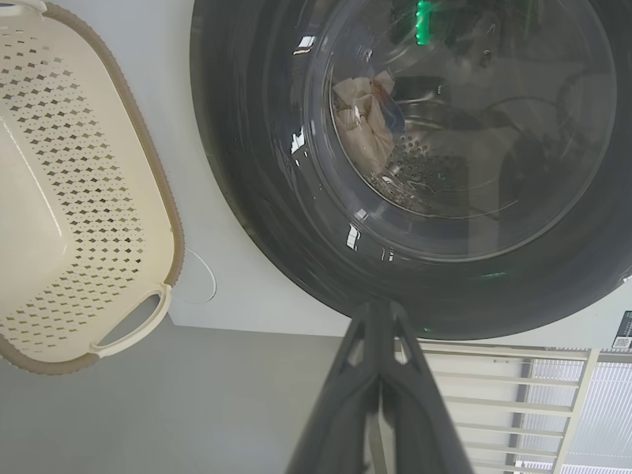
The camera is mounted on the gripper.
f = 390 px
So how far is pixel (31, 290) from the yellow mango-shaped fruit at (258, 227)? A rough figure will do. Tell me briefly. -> The camera can't see the yellow mango-shaped fruit from here.
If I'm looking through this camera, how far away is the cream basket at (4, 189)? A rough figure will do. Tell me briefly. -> It's about 45 cm away.
